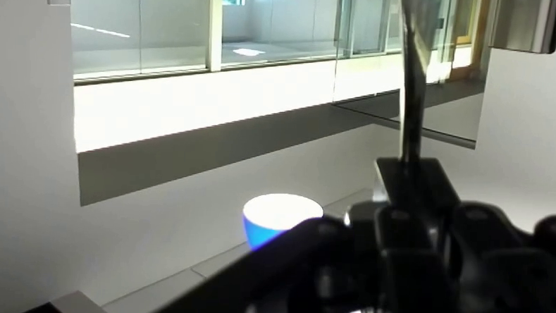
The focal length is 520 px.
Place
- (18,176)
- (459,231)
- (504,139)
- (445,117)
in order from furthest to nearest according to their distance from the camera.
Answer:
(445,117)
(504,139)
(18,176)
(459,231)

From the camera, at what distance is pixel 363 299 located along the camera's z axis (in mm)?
126

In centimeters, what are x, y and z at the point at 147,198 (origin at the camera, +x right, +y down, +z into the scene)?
(-61.8, 19.8, 252.8)

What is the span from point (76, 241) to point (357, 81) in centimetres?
325.7

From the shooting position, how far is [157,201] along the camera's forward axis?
2.575 m

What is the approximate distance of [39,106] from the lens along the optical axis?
6.763ft

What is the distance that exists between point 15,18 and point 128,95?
2.143m

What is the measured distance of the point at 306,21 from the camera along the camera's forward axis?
5690 mm

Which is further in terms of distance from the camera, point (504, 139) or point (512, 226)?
point (504, 139)

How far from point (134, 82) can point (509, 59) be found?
270.5 cm

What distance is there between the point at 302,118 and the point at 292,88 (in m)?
0.765

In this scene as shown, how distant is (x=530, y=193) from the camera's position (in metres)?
3.164

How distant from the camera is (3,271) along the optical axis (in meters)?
2.135

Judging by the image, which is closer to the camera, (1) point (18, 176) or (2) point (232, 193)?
(1) point (18, 176)

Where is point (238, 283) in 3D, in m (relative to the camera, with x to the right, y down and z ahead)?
(-0.008, 0.024, 0.102)

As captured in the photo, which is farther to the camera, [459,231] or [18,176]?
[18,176]

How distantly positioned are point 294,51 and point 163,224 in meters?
3.545

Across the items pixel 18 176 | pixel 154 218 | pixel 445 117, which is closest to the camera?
pixel 18 176

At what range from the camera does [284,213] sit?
4.385 ft

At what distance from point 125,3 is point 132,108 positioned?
36.77 inches

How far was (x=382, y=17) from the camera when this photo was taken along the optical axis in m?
5.574

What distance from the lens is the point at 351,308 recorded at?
0.126 m

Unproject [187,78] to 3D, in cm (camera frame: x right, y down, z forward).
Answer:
(-72.4, -63.2, 422.1)
